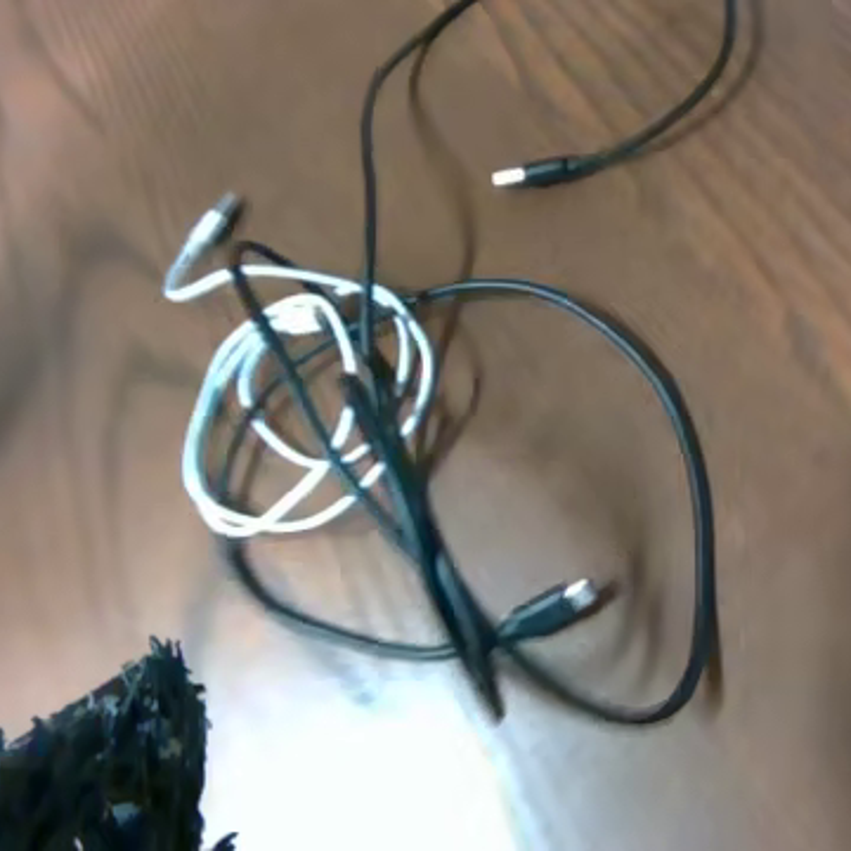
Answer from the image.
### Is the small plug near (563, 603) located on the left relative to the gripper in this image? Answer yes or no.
No.

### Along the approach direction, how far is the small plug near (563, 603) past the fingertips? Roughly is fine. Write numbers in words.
Five inches.

